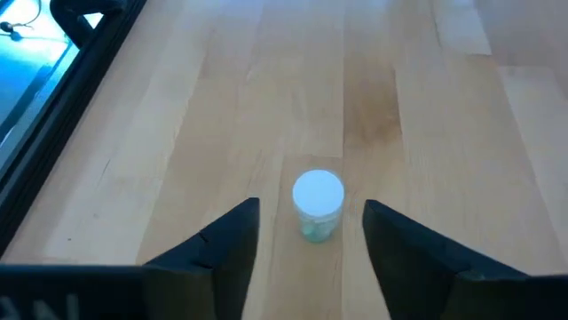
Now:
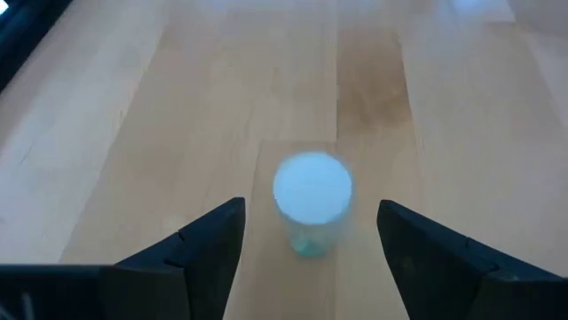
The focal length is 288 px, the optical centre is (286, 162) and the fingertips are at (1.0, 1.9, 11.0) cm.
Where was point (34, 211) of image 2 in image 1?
[116, 211]
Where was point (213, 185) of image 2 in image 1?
[248, 191]
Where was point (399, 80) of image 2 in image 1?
[393, 106]
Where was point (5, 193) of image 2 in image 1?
[94, 196]
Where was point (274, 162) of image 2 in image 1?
[294, 173]
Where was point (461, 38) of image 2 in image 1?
[445, 68]
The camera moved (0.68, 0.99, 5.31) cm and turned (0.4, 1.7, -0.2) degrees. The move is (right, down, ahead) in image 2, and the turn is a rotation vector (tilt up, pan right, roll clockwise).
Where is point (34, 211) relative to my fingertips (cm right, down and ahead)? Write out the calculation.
In image 1: (116, 211)
Lens distortion: small
Without the rotation = (116, 211) rotated by (-0.4, -1.7, 0.2) degrees = (104, 213)
Disparity in x = 104 - 34 = 70 px
Pixels from centre = 104 - 286 = -182 px
Depth = (focal length * move right - pixels from centre * move ahead) / disparity = (288 * 0.68 - (-182) * 5.31) / 70 = (195.84 - (-966.42)) / 70 = 1162.26 / 70 = 16.6 cm
Right of the camera: about -14.7 cm
Down from the camera: about 2.8 cm
Offset = (right, down, depth) - fingertips = (-14.7, 2.8, 16.6) - (1.0, 1.9, 11.0) = (-15.7, 0.9, 5.6) cm
Is that point where the fingertips would close? no
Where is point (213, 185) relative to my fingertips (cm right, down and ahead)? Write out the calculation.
In image 1: (248, 191)
Lens distortion: small
Without the rotation = (248, 191) rotated by (-0.4, -1.7, 0.2) degrees = (239, 193)
Disparity in x = 239 - 213 = 26 px
Pixels from centre = 239 - 286 = -47 px
Depth = (focal length * move right - pixels from centre * move ahead) / disparity = (288 * 0.68 - (-47) * 5.31) / 26 = (195.84 - (-249.57)) / 26 = 445.41 / 26 = 17.1 cm
Right of the camera = (x - centre x) * depth / focal length = (213 - 286) * 17.1 / 288 = -4.3 cm
Down from the camera = (y - centre y) * depth / focal length = (185 - 162) * 17.1 / 288 = 1.4 cm
Offset = (right, down, depth) - fingertips = (-4.3, 1.4, 17.1) - (1.0, 1.9, 11.0) = (-5.3, -0.5, 6.1) cm
Is that point where the fingertips would close? no
